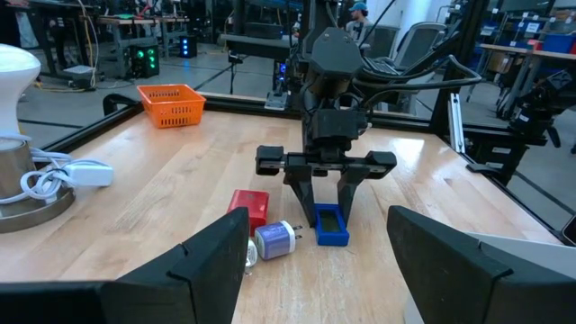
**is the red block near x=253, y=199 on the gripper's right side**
no

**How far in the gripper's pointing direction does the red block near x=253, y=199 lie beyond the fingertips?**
around 224 millimeters

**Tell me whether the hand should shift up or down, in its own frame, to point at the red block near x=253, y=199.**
down

